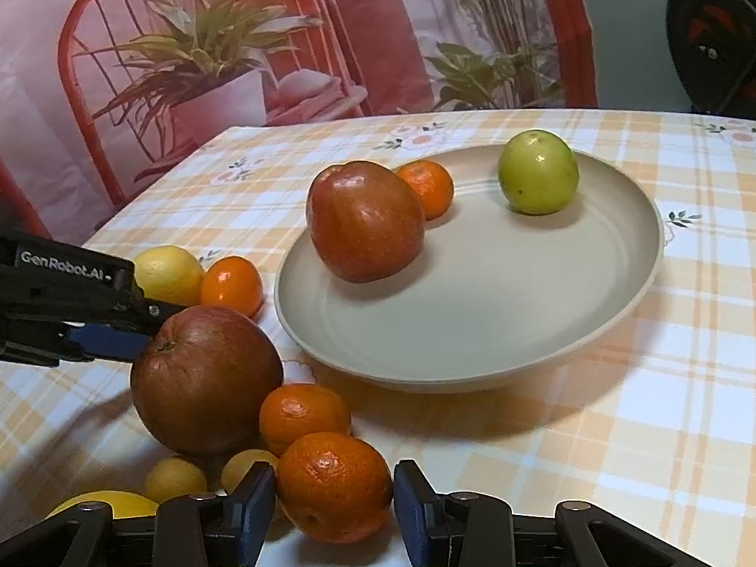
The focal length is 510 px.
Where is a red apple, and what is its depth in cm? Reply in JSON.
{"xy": [200, 383], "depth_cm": 19.5}
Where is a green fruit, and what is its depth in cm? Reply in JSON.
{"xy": [538, 167], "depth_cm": 23.9}
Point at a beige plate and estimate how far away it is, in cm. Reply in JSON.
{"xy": [503, 293], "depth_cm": 23.2}
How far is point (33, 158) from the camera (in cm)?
60.4
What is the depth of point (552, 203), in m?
0.247
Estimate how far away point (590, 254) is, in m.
0.228
